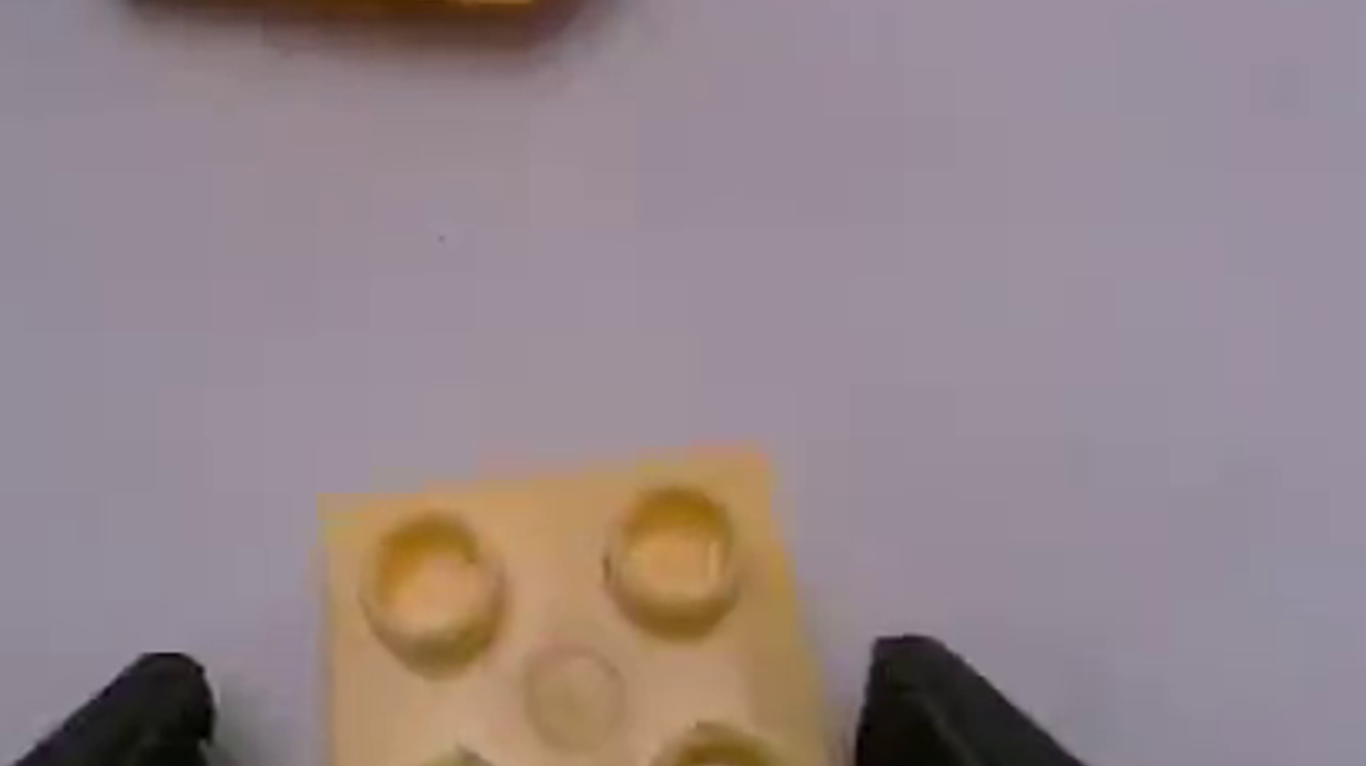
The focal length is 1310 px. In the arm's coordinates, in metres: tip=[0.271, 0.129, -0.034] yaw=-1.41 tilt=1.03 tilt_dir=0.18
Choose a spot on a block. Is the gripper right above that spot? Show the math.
Block: at (581, 764)
Going straight down, the gripper lands at: (543, 720)
Error right in the image ~ 0.003 m
Error up in the image ~ -0.005 m
Image right, in the arm's axes = (cos(yaw), sin(yaw)) = (cos(-1.41), sin(-1.41)) = (0.160, -0.987)
Image up, in the arm's axes = (-sin(yaw), cos(yaw)) = (0.987, 0.160)
Move = error right * image right + error up * image up = 0.003 * (0.160, -0.987) + (-0.005) * (0.987, 0.160) = (-0.004, -0.004) m
New position = tip + move = (0.271, 0.129) + (-0.004, -0.004) = (0.267, 0.125) m
Distance to move = sqrt((-0.004)**2 + (-0.004)**2) = 0.006 m
Lined up (within 0.02 m)? 0.006 < 0.02, so yes
